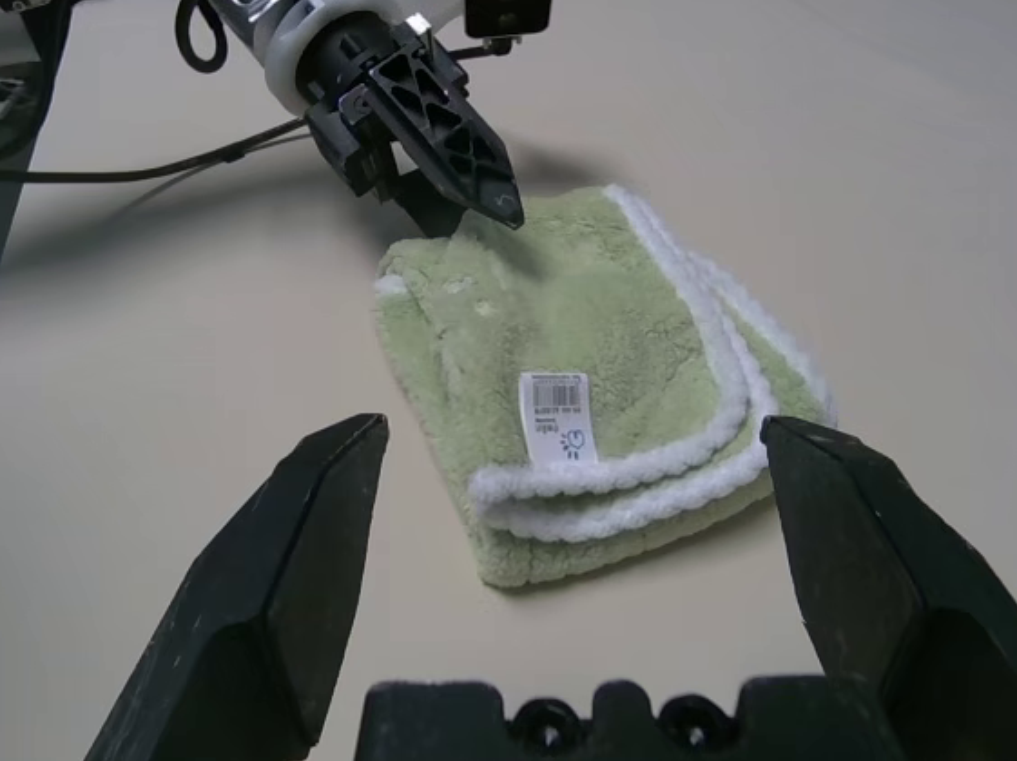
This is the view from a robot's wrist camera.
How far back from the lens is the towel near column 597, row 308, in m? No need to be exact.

0.28 m

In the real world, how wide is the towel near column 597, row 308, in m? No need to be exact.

0.14 m

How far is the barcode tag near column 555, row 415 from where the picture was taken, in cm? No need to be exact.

23 cm

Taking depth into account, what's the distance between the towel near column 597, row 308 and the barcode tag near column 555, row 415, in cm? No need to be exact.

6 cm

